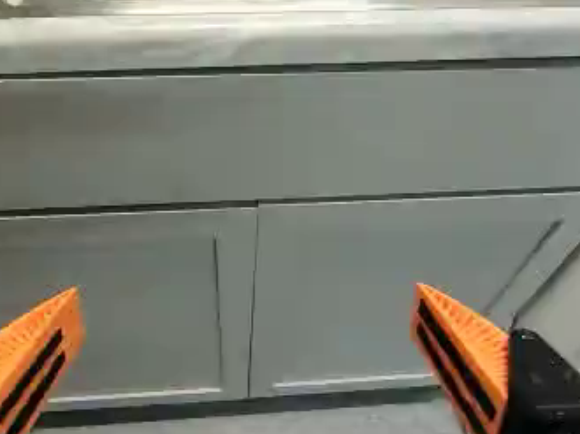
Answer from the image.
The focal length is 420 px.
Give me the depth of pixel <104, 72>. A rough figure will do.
0.35m
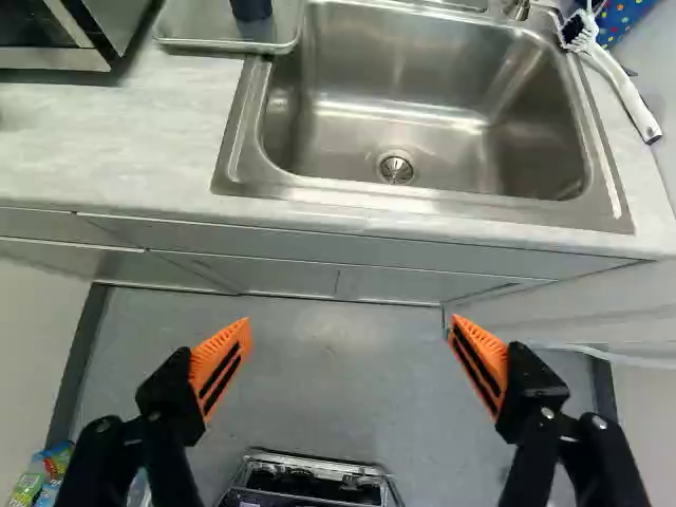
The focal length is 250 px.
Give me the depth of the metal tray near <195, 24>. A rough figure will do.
0.40m
